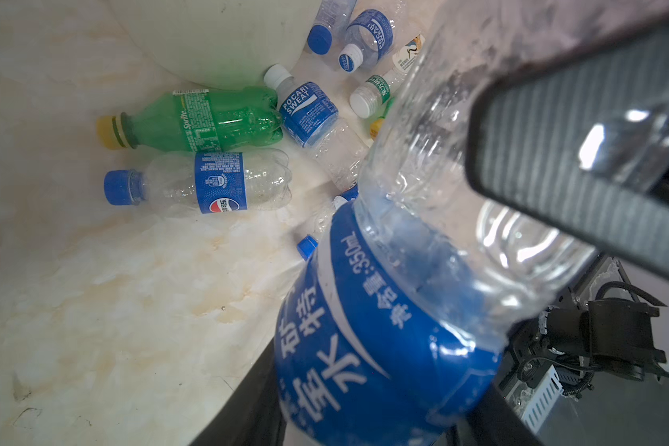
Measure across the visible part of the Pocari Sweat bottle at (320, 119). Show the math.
Physical size ≈ 6.0 cm
Edge pixels: (295, 140), (336, 107)
Size in pixels = √((336 - 295)² + (140 - 107)²) = 53 px
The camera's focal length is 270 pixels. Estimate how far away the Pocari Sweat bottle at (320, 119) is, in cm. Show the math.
Depth = focal length · physical size / size in pixels = 270 · 6.0 / 53 = 30.6 cm
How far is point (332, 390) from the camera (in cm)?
6.3
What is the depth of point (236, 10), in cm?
22.7
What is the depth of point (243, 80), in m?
0.320
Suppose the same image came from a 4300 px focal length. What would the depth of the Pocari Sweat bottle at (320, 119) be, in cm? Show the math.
Depth = focal length · physical size / size in pixels = 4300 · 6.0 / 53 = 486.8 cm
